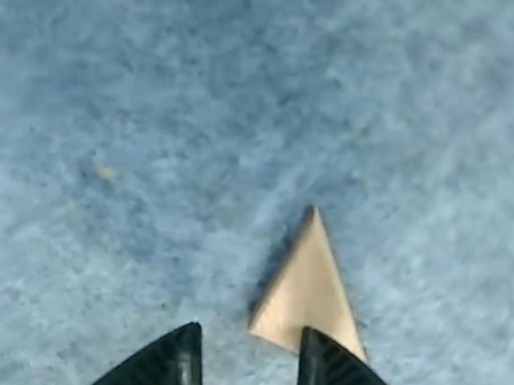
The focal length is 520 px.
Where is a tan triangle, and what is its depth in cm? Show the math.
Location: (309, 283)
Edges: (251, 311), (342, 282)
Size in pixels = sqrt((342 - 251)**2 + (311 - 282)**2) = 96 px
Real size ~ 2.3 cm
Depth = focal length * real size / size in pixels = 520 * 2.3 / 96 = 12.5 cm
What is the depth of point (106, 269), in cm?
12.4
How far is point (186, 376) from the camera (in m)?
0.111
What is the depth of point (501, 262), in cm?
11.2
